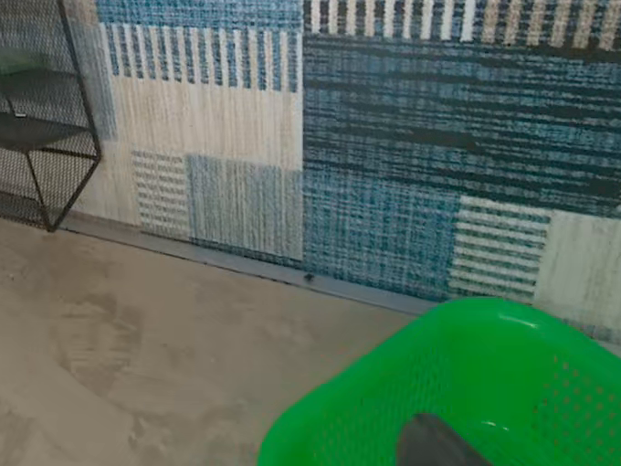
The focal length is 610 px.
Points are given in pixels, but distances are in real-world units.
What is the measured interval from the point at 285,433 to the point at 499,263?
12.09 inches

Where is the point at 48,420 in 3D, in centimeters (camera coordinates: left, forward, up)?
(23.8, 55.9, -16.4)

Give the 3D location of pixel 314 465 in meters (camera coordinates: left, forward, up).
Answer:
(0.006, 0.491, -0.148)

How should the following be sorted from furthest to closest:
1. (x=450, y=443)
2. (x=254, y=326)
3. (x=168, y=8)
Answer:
1. (x=254, y=326)
2. (x=168, y=8)
3. (x=450, y=443)

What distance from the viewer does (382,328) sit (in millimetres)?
670

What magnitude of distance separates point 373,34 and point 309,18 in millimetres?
56

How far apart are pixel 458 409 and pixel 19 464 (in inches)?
14.45

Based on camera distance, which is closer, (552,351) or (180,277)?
(552,351)

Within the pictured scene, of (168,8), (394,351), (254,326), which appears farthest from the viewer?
(254,326)

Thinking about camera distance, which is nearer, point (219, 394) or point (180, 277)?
point (219, 394)

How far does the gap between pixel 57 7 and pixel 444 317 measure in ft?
1.433

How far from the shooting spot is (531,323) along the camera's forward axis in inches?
21.76

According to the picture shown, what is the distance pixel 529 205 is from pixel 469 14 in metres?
0.181

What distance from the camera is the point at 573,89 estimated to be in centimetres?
56.6

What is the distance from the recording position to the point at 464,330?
55.8 centimetres

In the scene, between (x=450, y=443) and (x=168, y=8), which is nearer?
(x=450, y=443)

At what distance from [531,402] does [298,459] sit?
200 millimetres

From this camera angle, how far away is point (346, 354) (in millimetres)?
645

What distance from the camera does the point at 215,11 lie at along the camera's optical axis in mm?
570

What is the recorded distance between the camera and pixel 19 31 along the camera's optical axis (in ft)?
2.018

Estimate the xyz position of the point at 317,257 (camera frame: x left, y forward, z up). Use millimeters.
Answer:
(0, 734, -22)

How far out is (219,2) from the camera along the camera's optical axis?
56.4cm

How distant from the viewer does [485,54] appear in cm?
55.7
